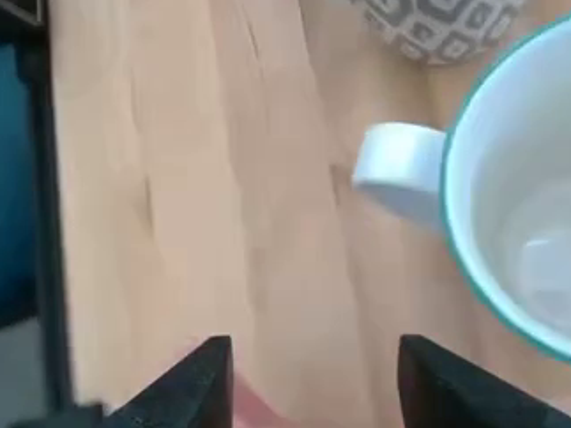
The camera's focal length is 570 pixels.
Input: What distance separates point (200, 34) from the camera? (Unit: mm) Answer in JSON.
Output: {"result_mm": 303}
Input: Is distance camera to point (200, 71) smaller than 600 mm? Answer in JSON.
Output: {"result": true}
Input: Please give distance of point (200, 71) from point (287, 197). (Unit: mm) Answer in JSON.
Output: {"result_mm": 84}
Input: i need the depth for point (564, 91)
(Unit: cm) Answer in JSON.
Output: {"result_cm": 14.8}
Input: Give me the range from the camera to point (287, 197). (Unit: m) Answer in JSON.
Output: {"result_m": 0.267}
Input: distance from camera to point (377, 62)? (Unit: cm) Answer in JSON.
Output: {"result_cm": 26.7}
